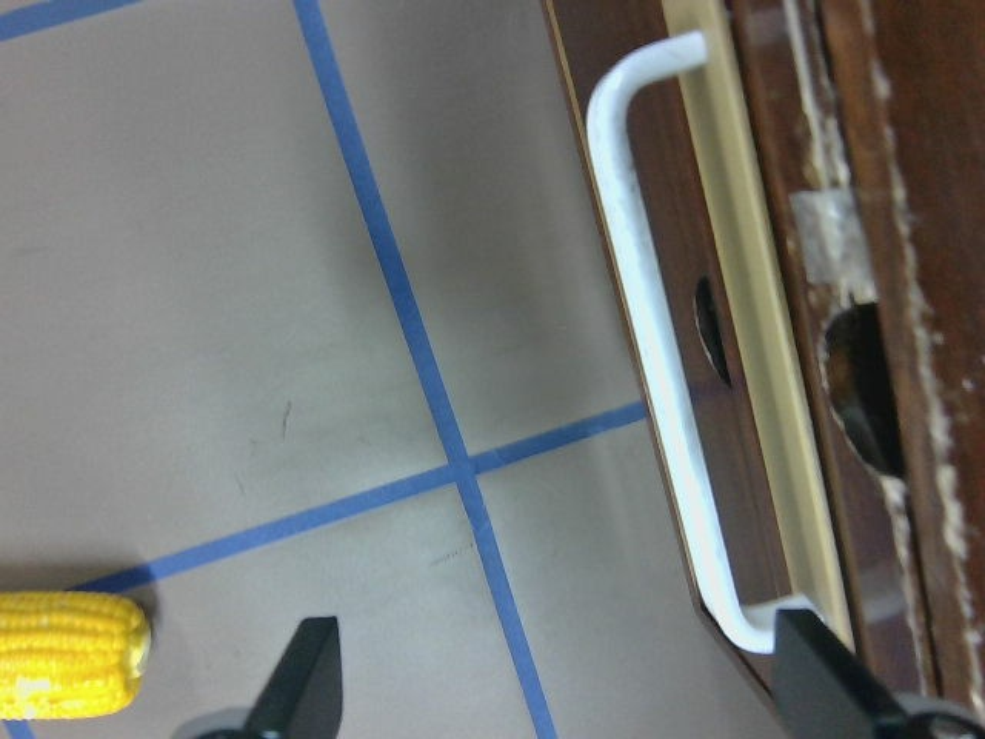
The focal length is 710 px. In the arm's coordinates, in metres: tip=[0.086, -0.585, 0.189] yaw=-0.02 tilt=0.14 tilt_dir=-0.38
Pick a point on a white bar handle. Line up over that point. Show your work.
White bar handle: at (662, 60)
Where the gripper would land: (474, 429)
Gap right in the image ~ 0.033 m
Gap up in the image ~ 0.128 m
Image right, in the arm's axes = (cos(yaw), sin(yaw)) = (cos(-0.02), sin(-0.02)) = (1.000, -0.020)
Image up, in the arm's axes = (-sin(yaw), cos(yaw)) = (0.020, 1.000)
Move = gap right * image right + gap up * image up = 0.033 * (1.000, -0.020) + 0.128 * (0.020, 1.000) = (0.036, 0.127) m
Goal = tip + move = (0.086, -0.585) + (0.036, 0.127) = (0.122, -0.458) m
Length of the move = sqrt(0.036**2 + 0.127**2) = 0.132 m
Already lined up (within 0.02 m)? 0.132 >= 0.02, so no
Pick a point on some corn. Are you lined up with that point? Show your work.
Corn: at (73, 647)
Where the gripper would land: (474, 429)
Gap right in the image ~ -0.175 m
Gap up in the image ~ -0.075 m
Image right, in the arm's axes = (cos(yaw), sin(yaw)) = (cos(-0.02), sin(-0.02)) = (1.000, -0.020)
Image up, in the arm's axes = (-sin(yaw), cos(yaw)) = (0.020, 1.000)
Move = gap right * image right + gap up * image up = -0.175 * (1.000, -0.020) + (-0.075) * (0.020, 1.000) = (-0.176, -0.071) m
Goal = tip + move = (0.086, -0.585) + (-0.176, -0.071) = (-0.090, -0.656) m
Length of the move = sqrt((-0.176)**2 + (-0.071)**2) = 0.190 m
Lined up (within 0.02 m)? 0.190 >= 0.02, so no
